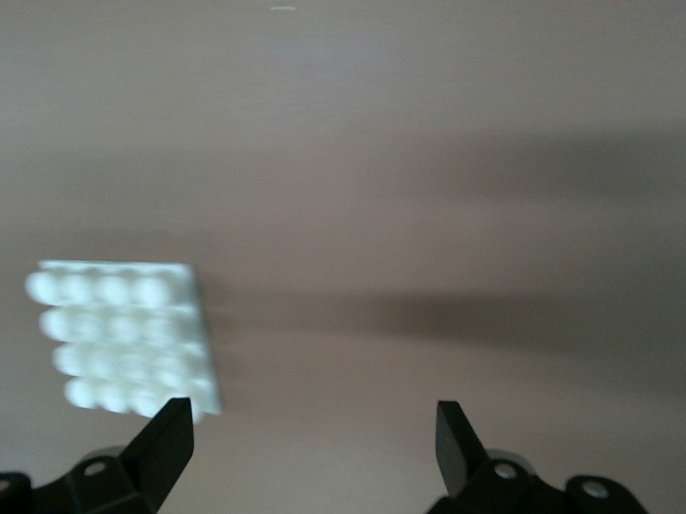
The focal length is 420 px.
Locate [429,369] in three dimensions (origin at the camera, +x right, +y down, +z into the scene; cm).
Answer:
(5.5, 7.3, 27.3)

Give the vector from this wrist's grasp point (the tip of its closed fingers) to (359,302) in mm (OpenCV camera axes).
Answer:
(20, -31, 105)

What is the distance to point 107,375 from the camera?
321 millimetres

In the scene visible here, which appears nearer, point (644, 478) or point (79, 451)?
point (644, 478)

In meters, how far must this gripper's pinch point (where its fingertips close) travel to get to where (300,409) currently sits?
0.16

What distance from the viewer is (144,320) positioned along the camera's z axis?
0.977 feet

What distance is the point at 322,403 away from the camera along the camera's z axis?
0.995 ft

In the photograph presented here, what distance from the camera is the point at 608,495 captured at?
9.3 centimetres

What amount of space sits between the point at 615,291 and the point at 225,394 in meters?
0.28

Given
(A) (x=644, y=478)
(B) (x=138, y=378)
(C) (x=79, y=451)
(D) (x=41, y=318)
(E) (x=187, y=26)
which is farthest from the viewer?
(C) (x=79, y=451)

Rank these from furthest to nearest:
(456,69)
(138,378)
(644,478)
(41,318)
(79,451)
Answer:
(79,451), (41,318), (138,378), (644,478), (456,69)

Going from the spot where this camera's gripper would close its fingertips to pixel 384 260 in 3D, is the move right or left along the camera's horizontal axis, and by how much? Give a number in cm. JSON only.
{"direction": "right", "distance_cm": 3.4}

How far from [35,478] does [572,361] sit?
51.0cm

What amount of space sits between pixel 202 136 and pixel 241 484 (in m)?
0.29

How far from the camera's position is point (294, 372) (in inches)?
11.80

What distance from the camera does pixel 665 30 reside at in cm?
18.6

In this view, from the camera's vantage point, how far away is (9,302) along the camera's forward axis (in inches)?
13.72

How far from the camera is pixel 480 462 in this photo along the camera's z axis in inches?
4.42

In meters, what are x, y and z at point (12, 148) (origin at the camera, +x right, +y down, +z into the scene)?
(-0.239, -0.079, 0.295)

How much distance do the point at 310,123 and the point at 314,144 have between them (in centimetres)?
1.2

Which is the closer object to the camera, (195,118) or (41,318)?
(195,118)

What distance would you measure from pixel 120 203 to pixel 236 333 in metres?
0.12

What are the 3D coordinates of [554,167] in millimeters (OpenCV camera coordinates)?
(109, -48, 216)

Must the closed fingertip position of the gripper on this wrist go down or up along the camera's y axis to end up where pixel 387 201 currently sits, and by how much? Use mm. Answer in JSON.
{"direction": "up", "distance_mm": 93}

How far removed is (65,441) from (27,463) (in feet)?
0.22

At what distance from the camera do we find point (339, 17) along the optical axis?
216mm

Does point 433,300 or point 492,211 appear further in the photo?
point 433,300
